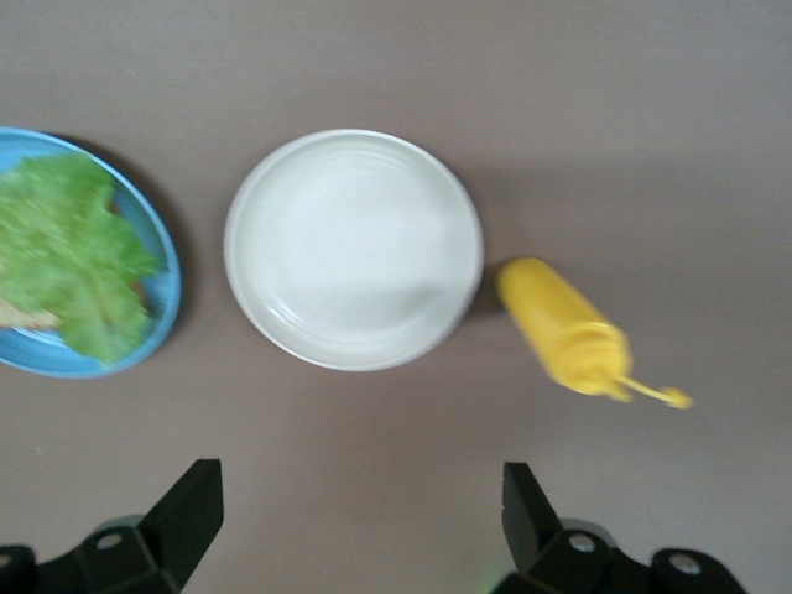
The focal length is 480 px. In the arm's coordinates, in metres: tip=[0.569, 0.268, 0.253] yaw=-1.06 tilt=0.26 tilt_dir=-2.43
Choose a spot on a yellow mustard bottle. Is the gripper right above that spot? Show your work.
Yellow mustard bottle: pixel (582, 349)
Going straight down, the gripper lands at: (366, 261)
Gap right in the picture ≈ 0.127 m
Gap up in the picture ≈ -0.017 m
Picture right, in the arm's axes = (cos(yaw), sin(yaw)) = (cos(-1.06), sin(-1.06)) = (0.489, -0.872)
Picture up, in the arm's axes = (-sin(yaw), cos(yaw)) = (0.872, 0.489)
Move = gap right · picture right + gap up · picture up = 0.127 · (0.489, -0.872) + (-0.017) · (0.872, 0.489) = (0.047, -0.119) m
New position = tip + move = (0.569, 0.268) + (0.047, -0.119) = (0.616, 0.149) m
Distance to move = √(0.047² + (-0.119)²) = 0.128 m
Lined up (within 0.02 m)? 0.128 ≥ 0.02, so no
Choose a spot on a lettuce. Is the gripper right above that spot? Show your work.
Lettuce: pixel (72, 256)
Going straight down, the gripper lands at: (366, 261)
Gap right in the picture ≈ -0.215 m
Gap up in the picture ≈ 0.021 m
Picture right, in the arm's axes = (cos(yaw), sin(yaw)) = (cos(-1.06), sin(-1.06)) = (0.489, -0.872)
Picture up, in the arm's axes = (-sin(yaw), cos(yaw)) = (0.872, 0.489)
Move = gap right · picture right + gap up · picture up = -0.215 · (0.489, -0.872) + 0.021 · (0.872, 0.489) = (-0.087, 0.198) m
New position = tip + move = (0.569, 0.268) + (-0.087, 0.198) = (0.482, 0.466) m
Distance to move = √((-0.087)² + 0.198²) = 0.216 m
Lined up (within 0.02 m)? 0.216 ≥ 0.02, so no
